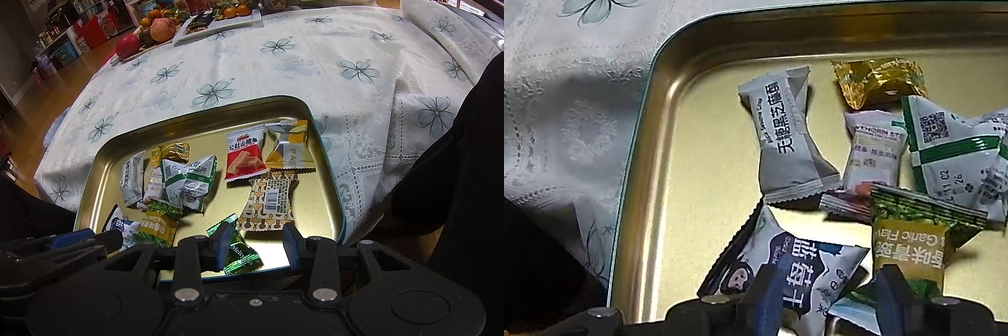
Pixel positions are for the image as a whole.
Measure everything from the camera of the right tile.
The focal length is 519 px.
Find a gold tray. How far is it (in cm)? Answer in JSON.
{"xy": [701, 34], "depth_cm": 28.3}
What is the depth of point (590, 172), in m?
0.327
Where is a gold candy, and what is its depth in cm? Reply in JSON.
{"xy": [879, 77], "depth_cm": 26.9}
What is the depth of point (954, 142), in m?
0.226
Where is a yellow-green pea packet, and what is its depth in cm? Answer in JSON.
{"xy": [911, 248], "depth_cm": 20.3}
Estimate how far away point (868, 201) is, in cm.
23.5
